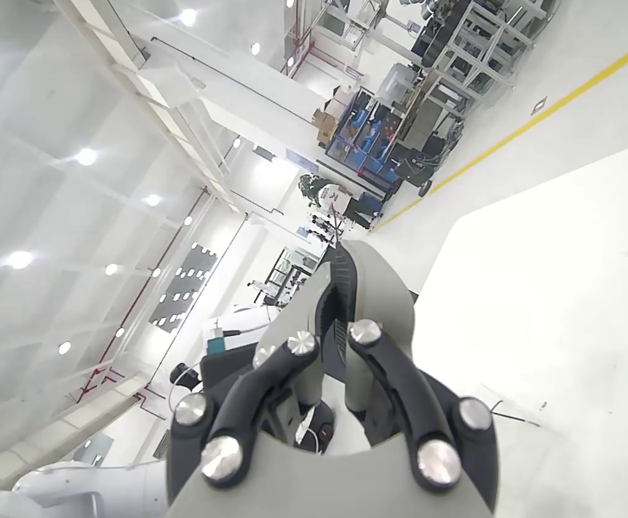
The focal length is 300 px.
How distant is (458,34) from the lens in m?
3.07

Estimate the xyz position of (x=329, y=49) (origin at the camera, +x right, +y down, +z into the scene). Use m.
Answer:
(0.366, -4.033, 5.507)

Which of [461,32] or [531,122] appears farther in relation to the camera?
[461,32]

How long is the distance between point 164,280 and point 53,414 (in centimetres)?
292.4

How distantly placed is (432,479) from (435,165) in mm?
4510

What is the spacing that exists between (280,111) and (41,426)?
6377 mm

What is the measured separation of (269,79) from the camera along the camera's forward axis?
4.00 meters

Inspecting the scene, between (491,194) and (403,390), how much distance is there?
8.239ft

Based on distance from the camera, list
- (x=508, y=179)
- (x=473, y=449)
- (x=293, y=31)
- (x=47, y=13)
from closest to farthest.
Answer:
(x=473, y=449) < (x=508, y=179) < (x=47, y=13) < (x=293, y=31)

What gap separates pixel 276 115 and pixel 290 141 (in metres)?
0.41

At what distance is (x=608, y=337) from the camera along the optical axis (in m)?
0.29

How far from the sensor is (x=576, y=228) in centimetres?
40.0

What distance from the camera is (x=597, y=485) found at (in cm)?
22.8

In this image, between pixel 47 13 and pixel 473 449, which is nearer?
pixel 473 449

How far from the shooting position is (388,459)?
0.06 meters

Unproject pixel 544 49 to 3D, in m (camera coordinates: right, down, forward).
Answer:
(2.141, -1.950, 2.473)

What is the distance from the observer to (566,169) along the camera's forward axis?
146.3 cm

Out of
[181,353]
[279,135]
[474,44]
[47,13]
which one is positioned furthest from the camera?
[181,353]

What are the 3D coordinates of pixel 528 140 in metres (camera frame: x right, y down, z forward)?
(1.557, -0.854, 1.981)

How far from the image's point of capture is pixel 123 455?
5.29m

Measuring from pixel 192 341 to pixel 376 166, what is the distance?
4.97 meters

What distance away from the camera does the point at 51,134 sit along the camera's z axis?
9.361 feet

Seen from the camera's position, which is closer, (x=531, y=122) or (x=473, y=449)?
(x=473, y=449)
